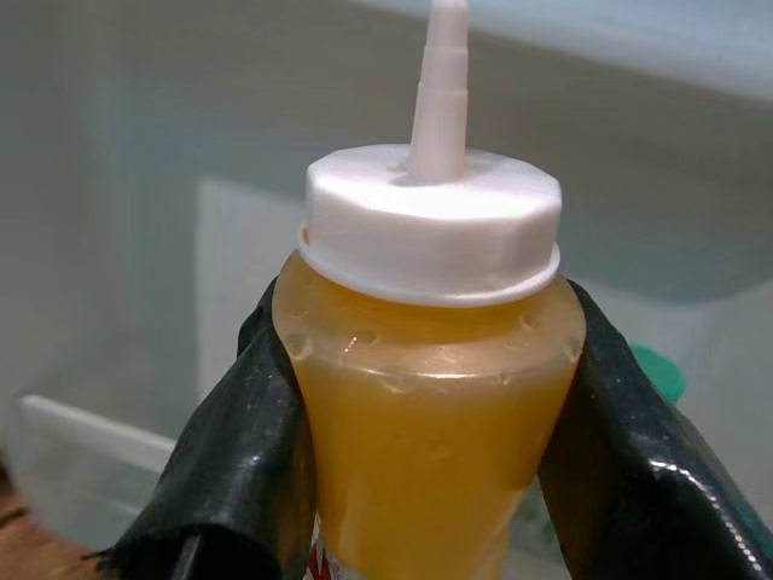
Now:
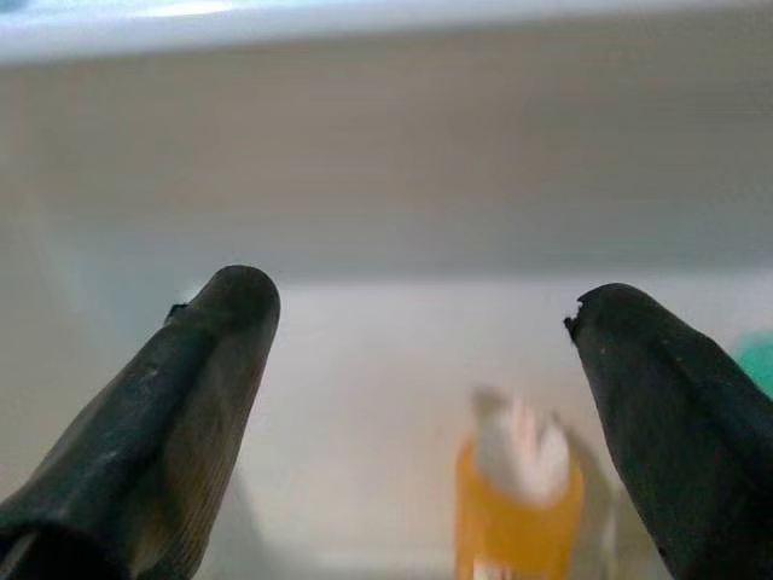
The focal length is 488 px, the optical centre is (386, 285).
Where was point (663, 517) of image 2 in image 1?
on the gripper
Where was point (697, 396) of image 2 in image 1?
on the gripper
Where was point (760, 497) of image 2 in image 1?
on the gripper
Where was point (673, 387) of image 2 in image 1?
on the gripper
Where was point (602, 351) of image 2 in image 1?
on the gripper
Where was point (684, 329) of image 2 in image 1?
on the gripper
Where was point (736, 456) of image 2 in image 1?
on the gripper
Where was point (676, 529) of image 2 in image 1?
on the gripper
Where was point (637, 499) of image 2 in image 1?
on the gripper
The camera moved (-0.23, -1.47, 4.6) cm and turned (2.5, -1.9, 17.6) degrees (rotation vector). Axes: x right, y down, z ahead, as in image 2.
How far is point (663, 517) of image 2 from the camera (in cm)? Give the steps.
Match in image 1: it moves with the camera, so can't triangulate
Estimated depth ≈ 7.1 cm
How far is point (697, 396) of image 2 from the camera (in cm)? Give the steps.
Match in image 1: it moves with the camera, so can't triangulate
Estimated depth ≈ 6.3 cm
